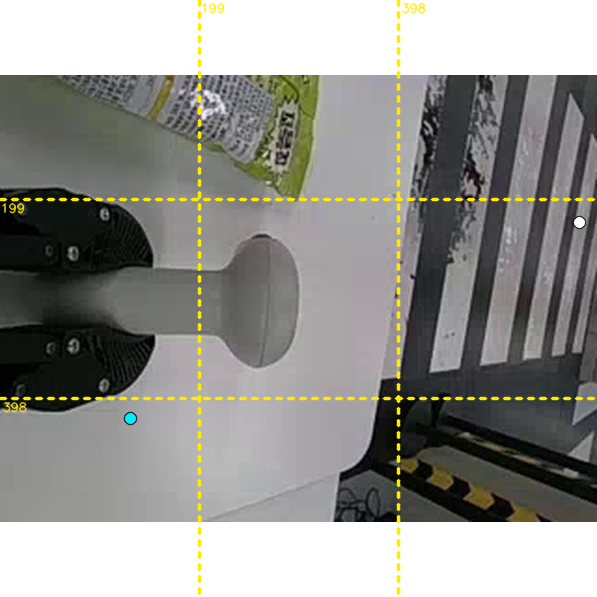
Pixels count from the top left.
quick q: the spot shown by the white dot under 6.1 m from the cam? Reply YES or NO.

YES

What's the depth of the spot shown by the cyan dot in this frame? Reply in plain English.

About 0.27 m from the camera.

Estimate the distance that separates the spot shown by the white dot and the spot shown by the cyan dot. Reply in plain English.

roughly 5.02 m

